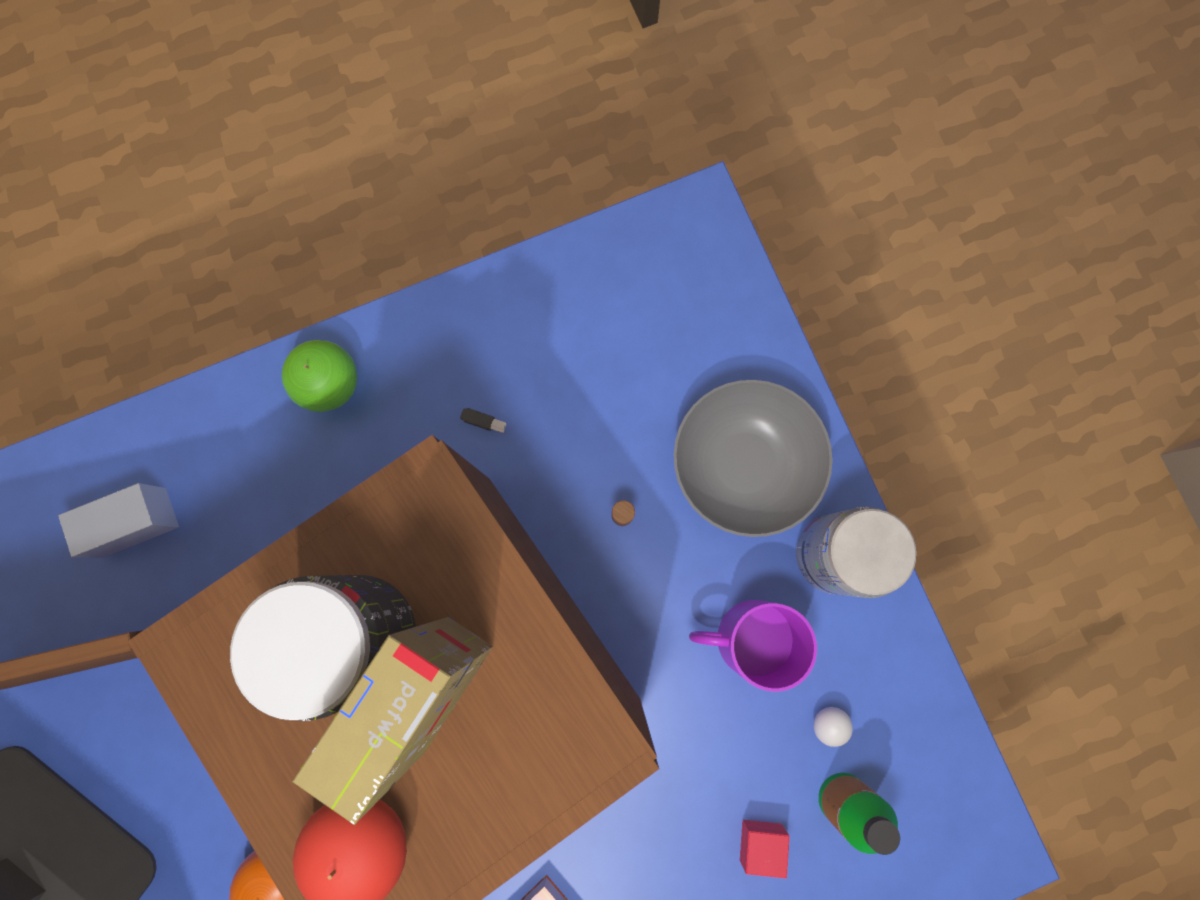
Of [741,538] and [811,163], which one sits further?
[811,163]

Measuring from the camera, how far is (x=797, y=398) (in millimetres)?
891

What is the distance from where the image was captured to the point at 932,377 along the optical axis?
186.6 cm

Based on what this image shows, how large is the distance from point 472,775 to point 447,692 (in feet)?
0.51

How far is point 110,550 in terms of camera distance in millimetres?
901

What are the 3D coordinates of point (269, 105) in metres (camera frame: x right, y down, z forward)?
(-0.790, -0.823, 1.967)

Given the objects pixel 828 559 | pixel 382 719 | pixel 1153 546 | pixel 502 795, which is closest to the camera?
pixel 382 719

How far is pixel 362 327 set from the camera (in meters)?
0.96

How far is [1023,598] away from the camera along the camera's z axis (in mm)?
1795

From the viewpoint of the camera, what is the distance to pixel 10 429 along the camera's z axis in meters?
1.86

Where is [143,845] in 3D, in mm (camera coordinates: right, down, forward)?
(-484, 419, 873)

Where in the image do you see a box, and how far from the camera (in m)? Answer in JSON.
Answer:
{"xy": [392, 715], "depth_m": 0.450}

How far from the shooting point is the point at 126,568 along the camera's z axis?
91.8 centimetres

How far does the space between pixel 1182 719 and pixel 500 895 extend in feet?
5.31

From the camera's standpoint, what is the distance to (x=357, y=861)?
0.54 meters

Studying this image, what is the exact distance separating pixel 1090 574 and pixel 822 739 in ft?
4.14

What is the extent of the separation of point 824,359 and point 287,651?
5.168ft

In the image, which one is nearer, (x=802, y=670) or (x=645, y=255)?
(x=802, y=670)
